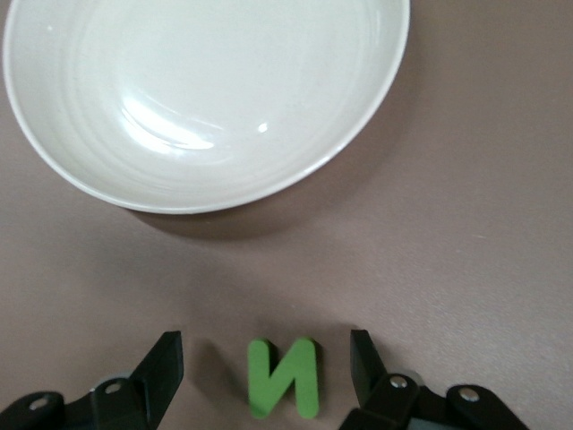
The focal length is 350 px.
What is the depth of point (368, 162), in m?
0.172
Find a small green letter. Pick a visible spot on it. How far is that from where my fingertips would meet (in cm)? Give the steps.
Where the fingertips would meet: pixel (265, 342), depth: about 16.4 cm
Small green letter: pixel (269, 380), depth: about 14.9 cm
Forward = object depth - fingertip depth = 14.9 - 16.4 = -1.5 cm
Right of the fingertips: about 0.3 cm
Down from the fingertips: about 1.1 cm
Straight-line distance = sqrt(forward^2 + right^2 + down^2) = sqrt((-1.5)^2 + 0.3^2 + 1.1^2) = 1.9 cm
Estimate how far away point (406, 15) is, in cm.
15.4
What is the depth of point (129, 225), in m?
0.179
